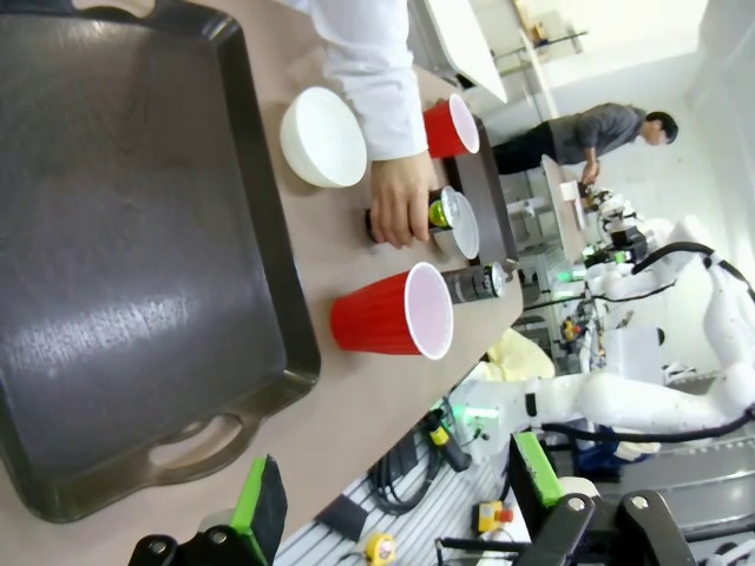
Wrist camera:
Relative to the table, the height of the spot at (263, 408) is 1.7 cm.
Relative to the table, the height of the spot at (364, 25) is 11.1 cm.
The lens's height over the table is 29.5 cm.
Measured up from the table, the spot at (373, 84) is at 8.9 cm.
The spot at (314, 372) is 2.3 cm above the table.
